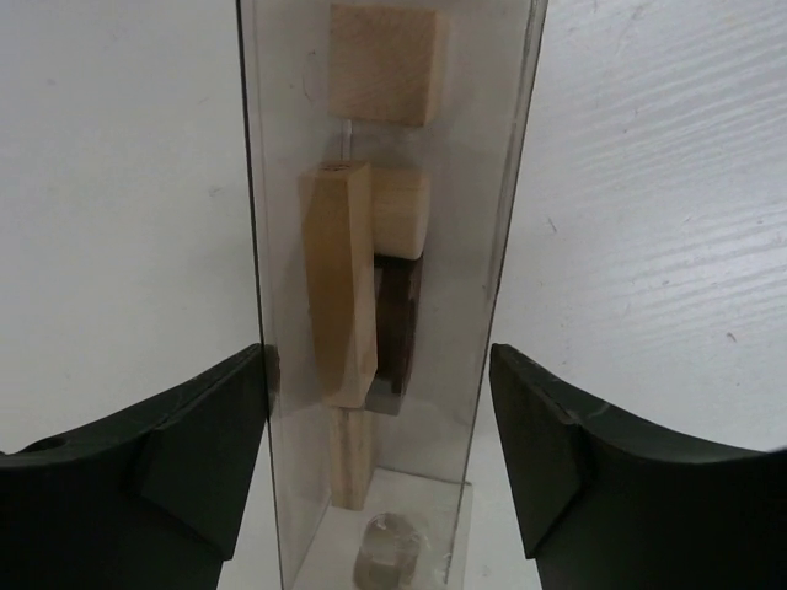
**Question:** What's the z-distance of the pale tan block located at column 337, row 189 from the camera?
a: 4.9 inches b: 8.0 inches
**Answer:** a

**Question:** What left-right shift would put the TCP in line with the pale tan block located at column 337, row 189?
**Answer:** Left by 0.4 inches

